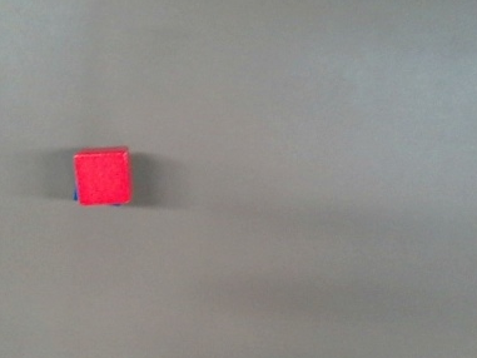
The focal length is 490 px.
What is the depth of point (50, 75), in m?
0.522
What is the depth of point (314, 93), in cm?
54.2
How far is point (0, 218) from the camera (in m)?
0.563
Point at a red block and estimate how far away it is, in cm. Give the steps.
Pixel: (102, 167)
Opposite edges: (75, 178), (131, 174)
Size in pixels = √((131 − 75)² + (178 − 174)²) = 56 px
Physical size ≈ 5.7 cm
Distance = focal length × physical size / size in pixels = 490 × 5.7 / 56 = 49.9 cm
